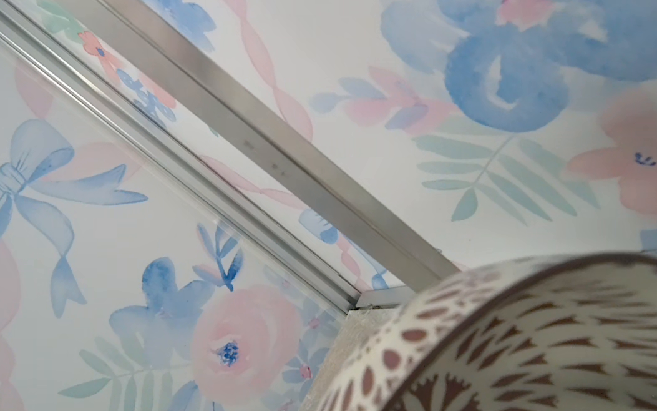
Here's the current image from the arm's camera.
* **depth at point 536,52 (inches):** 8.2
* **point 14,175 z-depth (inches):** 17.4
* **depth order point 11,56 vs point 609,42 - farther:** point 11,56
